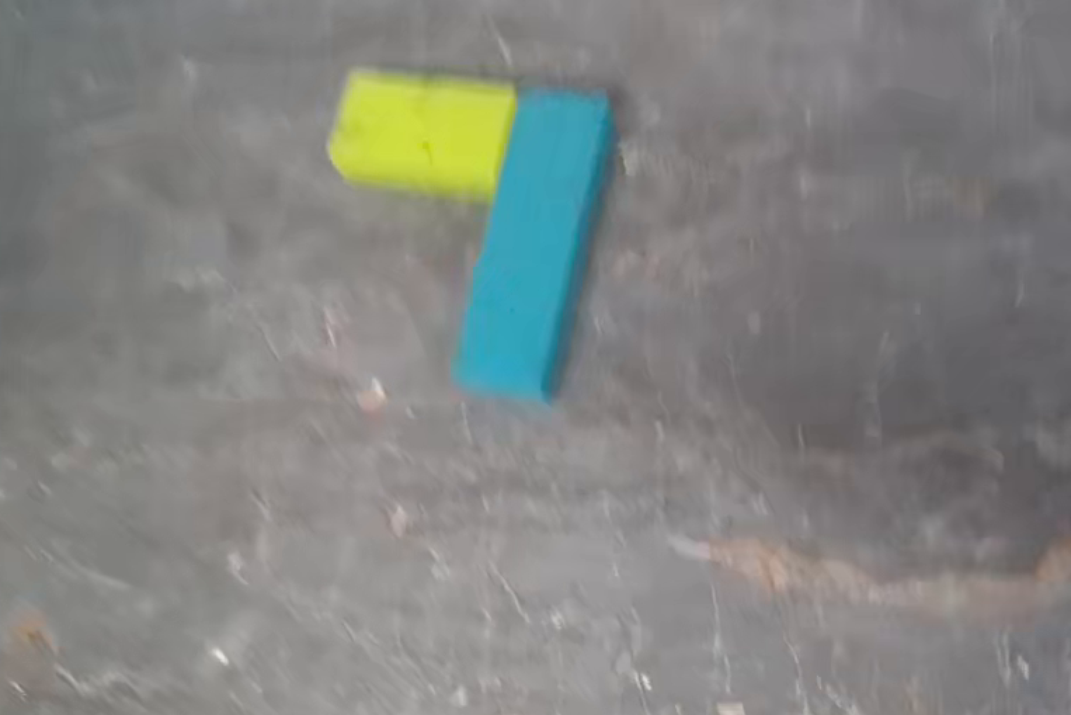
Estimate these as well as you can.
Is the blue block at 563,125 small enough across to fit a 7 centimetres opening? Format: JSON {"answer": true}
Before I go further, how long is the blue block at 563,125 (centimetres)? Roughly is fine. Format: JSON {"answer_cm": 9}
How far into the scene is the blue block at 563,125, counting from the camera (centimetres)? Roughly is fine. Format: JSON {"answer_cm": 29}
